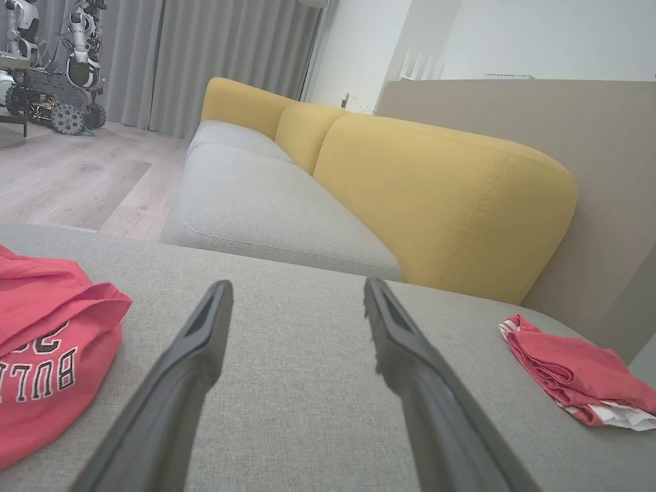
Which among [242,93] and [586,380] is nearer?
[586,380]

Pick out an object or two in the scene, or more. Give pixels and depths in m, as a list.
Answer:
- yellow backrest (439, 198): 0.845 m

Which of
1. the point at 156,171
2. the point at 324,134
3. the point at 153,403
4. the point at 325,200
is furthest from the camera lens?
the point at 156,171

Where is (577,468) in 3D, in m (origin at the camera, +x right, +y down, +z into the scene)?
(0.237, 0.211, 0.318)

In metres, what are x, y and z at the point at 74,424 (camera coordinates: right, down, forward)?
(-0.163, 0.116, 0.192)

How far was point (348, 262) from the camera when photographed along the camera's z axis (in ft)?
2.458

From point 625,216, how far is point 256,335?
85.6 cm

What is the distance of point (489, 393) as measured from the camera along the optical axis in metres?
0.369

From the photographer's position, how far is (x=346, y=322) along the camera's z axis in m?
0.403

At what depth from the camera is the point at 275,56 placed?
333.4cm

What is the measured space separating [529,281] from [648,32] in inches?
33.21

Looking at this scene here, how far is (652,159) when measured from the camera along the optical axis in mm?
743

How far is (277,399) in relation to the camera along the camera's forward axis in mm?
267

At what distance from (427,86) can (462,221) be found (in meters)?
1.012

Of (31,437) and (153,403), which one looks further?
(31,437)

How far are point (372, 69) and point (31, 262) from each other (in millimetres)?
2145

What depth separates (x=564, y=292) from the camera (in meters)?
0.850

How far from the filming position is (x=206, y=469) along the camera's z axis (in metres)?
0.200
